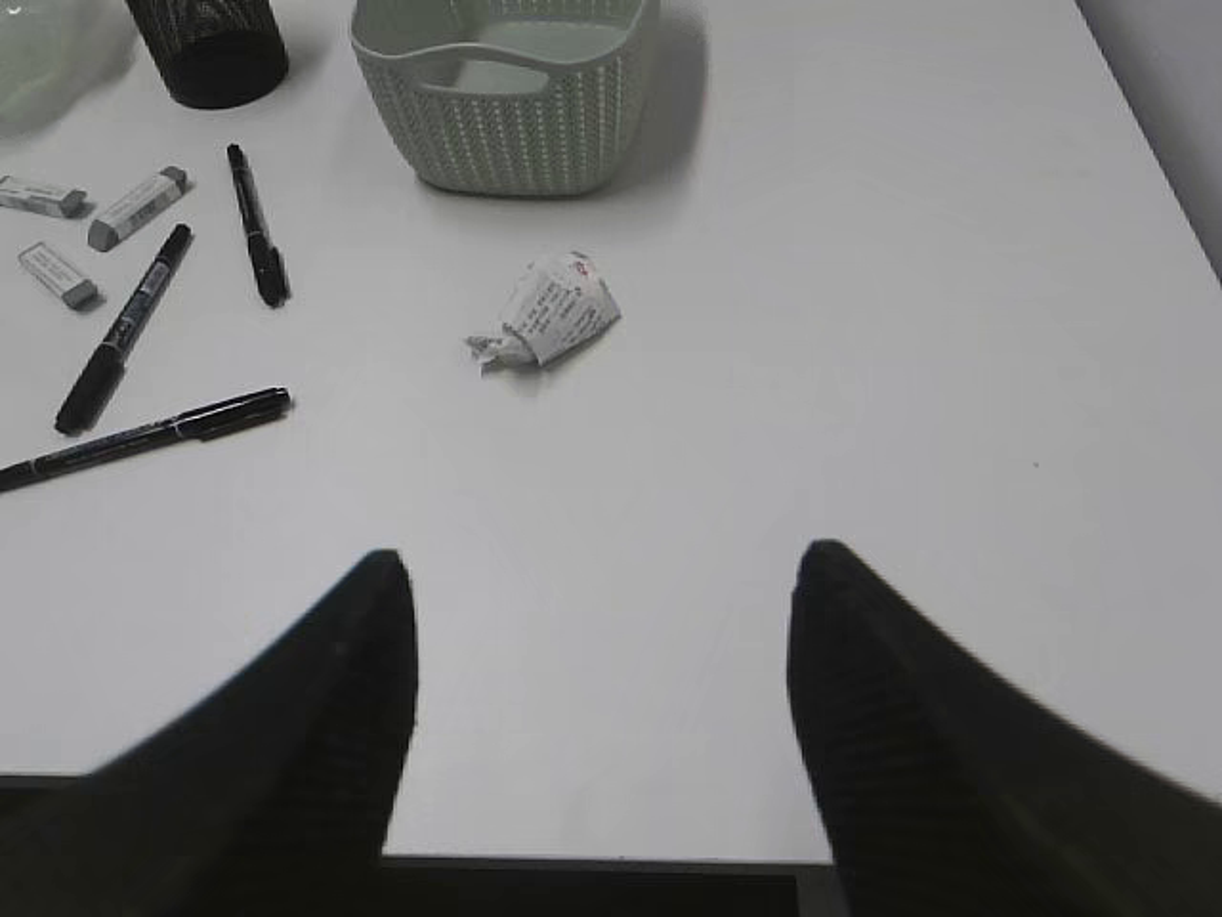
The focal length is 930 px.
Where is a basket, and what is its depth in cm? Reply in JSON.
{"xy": [506, 96], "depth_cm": 45.6}
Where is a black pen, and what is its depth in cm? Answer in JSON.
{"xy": [264, 258], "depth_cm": 48.7}
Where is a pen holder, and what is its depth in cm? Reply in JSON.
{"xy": [218, 48], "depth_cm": 56.6}
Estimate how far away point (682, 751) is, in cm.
32.8
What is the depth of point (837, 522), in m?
0.380
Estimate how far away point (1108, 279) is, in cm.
45.4
